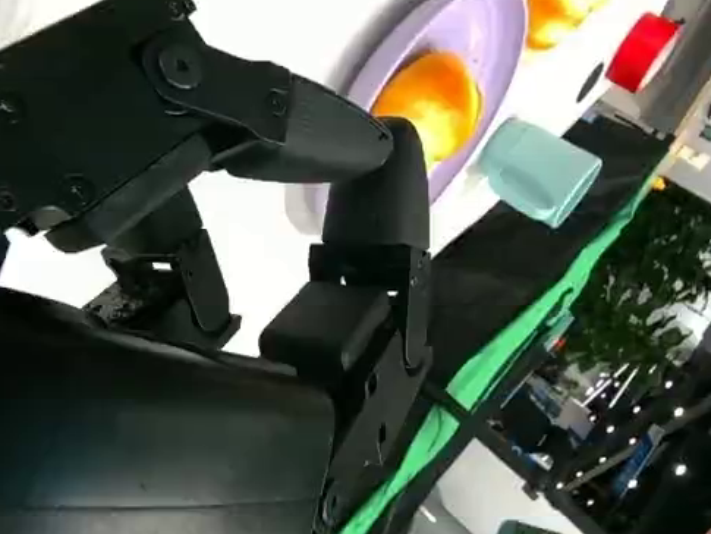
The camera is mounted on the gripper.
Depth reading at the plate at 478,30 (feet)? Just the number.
1.2
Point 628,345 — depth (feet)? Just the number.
14.1
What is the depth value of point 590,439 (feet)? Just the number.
16.0
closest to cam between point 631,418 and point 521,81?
point 521,81
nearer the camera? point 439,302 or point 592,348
point 439,302
